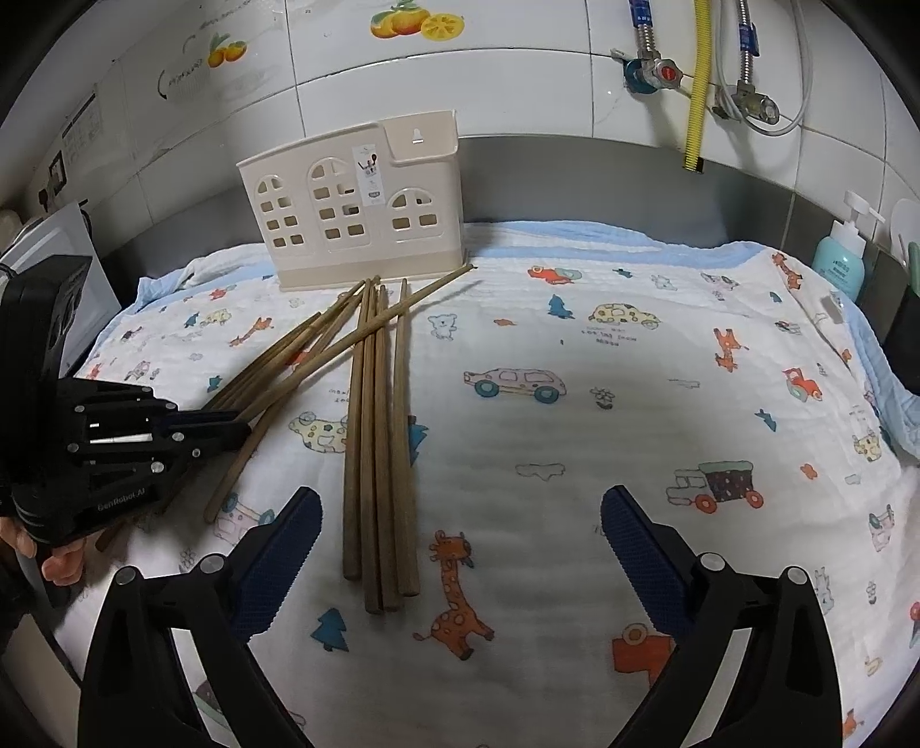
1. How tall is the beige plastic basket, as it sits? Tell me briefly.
The beige plastic basket stands 5.2 inches high.
